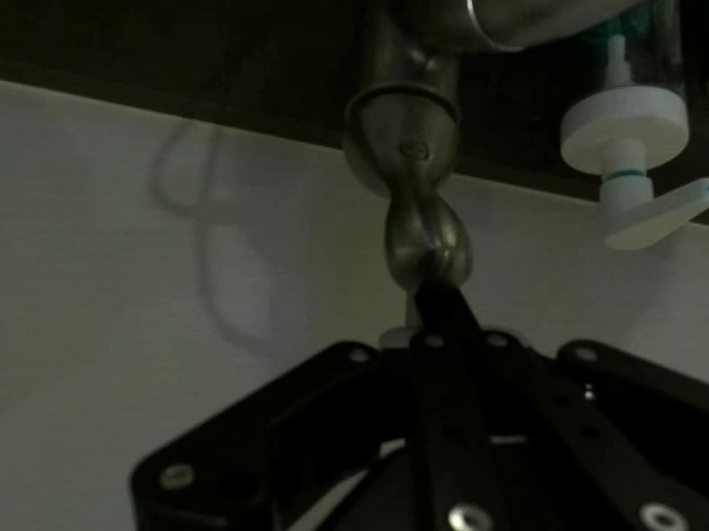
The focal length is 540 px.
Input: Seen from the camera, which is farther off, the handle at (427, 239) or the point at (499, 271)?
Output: the point at (499, 271)
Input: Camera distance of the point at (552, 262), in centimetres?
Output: 36.5 cm
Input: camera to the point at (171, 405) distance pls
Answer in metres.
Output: 0.322 m
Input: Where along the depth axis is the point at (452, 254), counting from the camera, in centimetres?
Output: 16.7 cm
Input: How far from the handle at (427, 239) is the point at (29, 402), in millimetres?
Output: 270 mm
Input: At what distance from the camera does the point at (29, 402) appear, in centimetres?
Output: 31.0 cm
